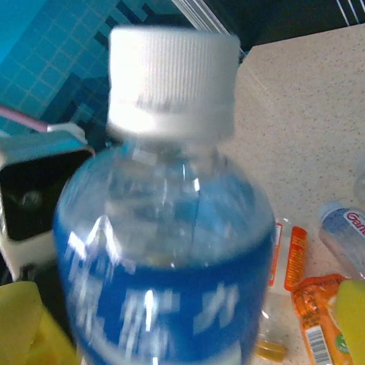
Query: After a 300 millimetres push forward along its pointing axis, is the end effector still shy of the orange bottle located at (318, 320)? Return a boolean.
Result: false
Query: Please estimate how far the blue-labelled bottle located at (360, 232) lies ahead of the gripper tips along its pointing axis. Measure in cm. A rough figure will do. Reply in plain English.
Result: The axial distance from the jaws to the blue-labelled bottle located at (360, 232) is 17 centimetres.
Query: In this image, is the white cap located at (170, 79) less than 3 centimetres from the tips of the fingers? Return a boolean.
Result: false
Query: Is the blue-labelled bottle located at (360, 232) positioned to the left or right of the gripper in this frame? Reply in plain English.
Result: Relative to my fingers, the blue-labelled bottle located at (360, 232) is on my right.
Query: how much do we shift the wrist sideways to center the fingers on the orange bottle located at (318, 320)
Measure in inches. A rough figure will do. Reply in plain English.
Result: The left/right gap between the gripper fingers and the orange bottle located at (318, 320) measures 5 inches to the right.
